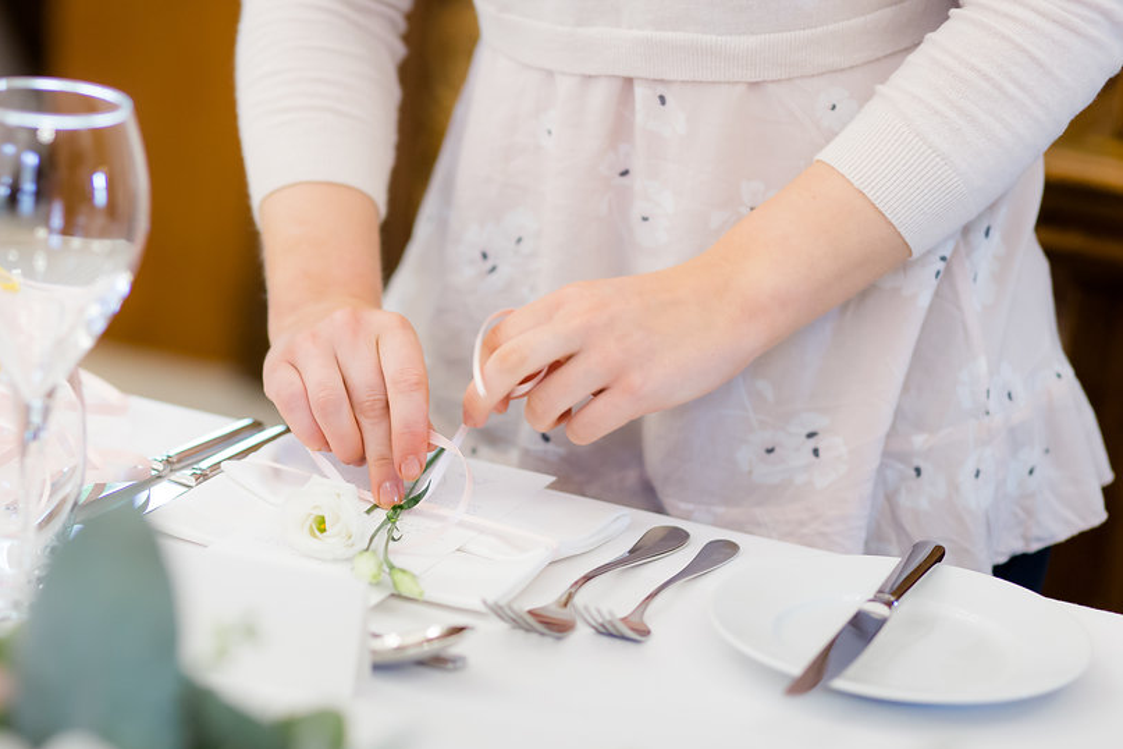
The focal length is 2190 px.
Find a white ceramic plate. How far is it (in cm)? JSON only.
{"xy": [916, 642], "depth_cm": 89.9}
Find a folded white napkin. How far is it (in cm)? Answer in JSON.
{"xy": [430, 529], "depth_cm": 97.5}
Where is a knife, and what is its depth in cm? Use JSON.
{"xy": [187, 465], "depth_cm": 104.0}
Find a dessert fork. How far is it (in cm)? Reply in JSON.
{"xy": [560, 606], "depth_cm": 90.8}
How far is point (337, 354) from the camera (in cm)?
103.8
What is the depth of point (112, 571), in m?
0.608
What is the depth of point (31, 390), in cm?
80.3
